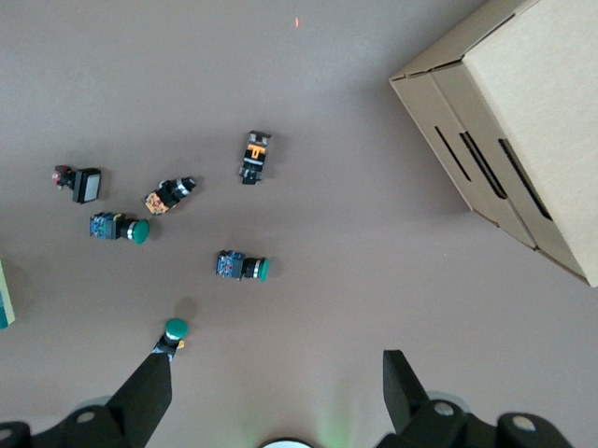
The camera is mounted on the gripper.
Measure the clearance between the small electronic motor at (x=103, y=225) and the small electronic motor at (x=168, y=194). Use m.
0.023
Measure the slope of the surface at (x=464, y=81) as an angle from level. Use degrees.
90
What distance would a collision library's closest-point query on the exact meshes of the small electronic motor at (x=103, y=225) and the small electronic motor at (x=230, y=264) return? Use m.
0.112
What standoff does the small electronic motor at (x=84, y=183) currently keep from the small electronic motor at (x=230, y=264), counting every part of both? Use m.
0.204
